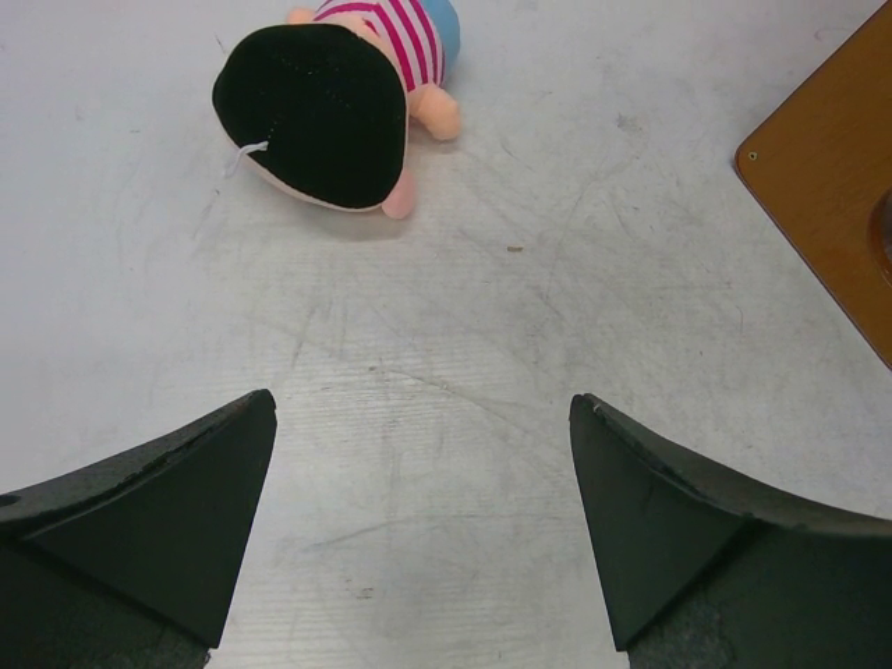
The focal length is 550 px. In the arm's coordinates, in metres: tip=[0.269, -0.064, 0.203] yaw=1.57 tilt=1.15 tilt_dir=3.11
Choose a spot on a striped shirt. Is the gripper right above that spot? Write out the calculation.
Striped shirt: pixel (400, 21)
Spot straight below the gripper: (416, 450)
Offset right in the picture ≈ -0.017 m
Offset up in the picture ≈ 0.239 m
Picture right, in the arm's axes = (cos(yaw), sin(yaw)) = (cos(1.57), sin(1.57)) = (0.001, 1.000)
Picture up, in the arm's axes = (-sin(yaw), cos(yaw)) = (-1.000, 0.001)
Move = offset right * picture right + offset up * picture up = -0.017 * (0.001, 1.000) + 0.239 * (-1.000, 0.001) = (-0.239, -0.017) m
New position = tip + move = (0.269, -0.064) + (-0.239, -0.017) = (0.030, -0.081) m
Length of the move = sqrt((-0.239)^2 + (-0.017)^2) = 0.240 m
Lined up (within 0.02 m)? 0.240 >= 0.02, so no
